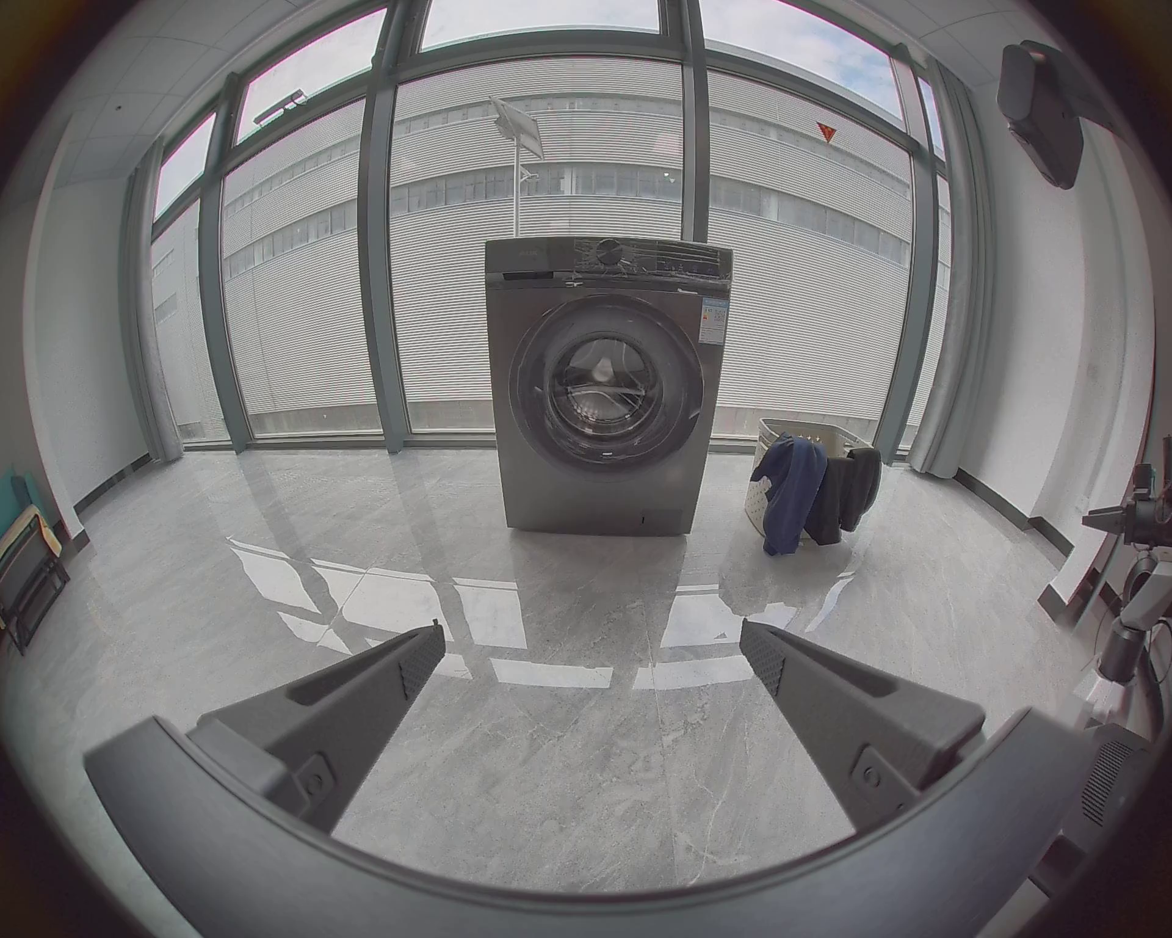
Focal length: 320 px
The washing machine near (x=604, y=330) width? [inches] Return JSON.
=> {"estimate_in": 22.7}
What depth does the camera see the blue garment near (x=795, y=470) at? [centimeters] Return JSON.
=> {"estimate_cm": 78.7}
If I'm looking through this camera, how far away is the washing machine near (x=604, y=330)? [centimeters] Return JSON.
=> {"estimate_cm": 70.2}
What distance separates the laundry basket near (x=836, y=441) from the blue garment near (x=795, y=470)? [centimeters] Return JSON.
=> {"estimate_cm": 42.9}
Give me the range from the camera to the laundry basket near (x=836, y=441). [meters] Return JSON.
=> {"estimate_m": 0.999}
